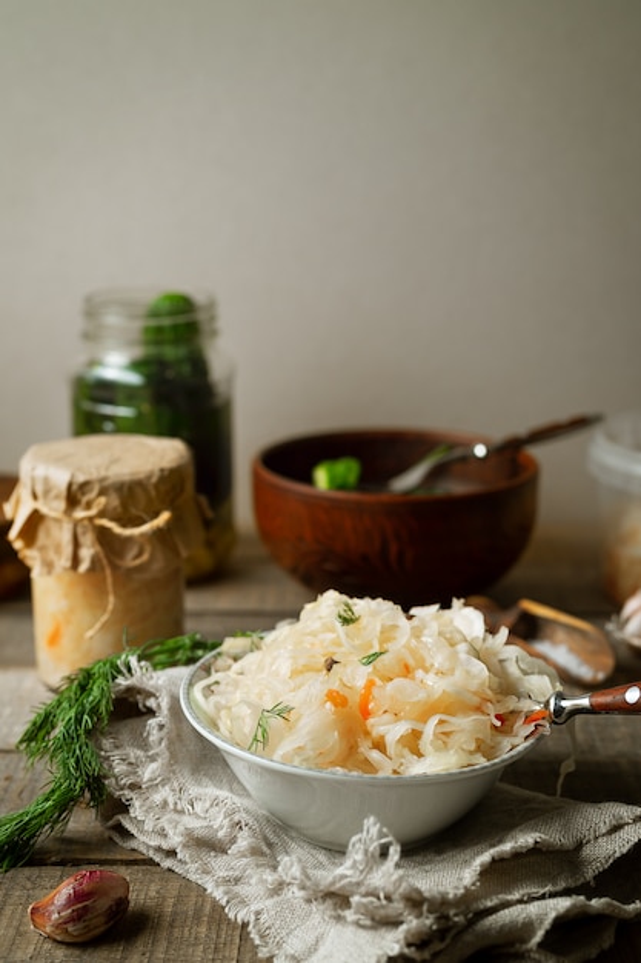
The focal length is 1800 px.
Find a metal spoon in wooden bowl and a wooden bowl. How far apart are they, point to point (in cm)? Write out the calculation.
Metal spoon in wooden bowl: pixel (483, 451), depth ≈ 106.0 cm
Wooden bowl: pixel (391, 522), depth ≈ 99.9 cm
Difference in the image plane ≈ 6.9 cm
Depth difference = 106.0 - 99.9 = 6.1 cm
Total distance = sqrt(difference in the image plane^2 + depth difference^2) = sqrt(6.9^2 + 6.1^2) = 9.2 cm
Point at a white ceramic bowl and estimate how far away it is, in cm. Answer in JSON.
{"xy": [349, 791], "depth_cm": 74.9}
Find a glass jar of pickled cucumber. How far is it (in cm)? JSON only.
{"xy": [162, 391], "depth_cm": 106.5}
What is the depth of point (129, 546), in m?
0.917
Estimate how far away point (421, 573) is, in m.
1.014
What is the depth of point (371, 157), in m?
1.159
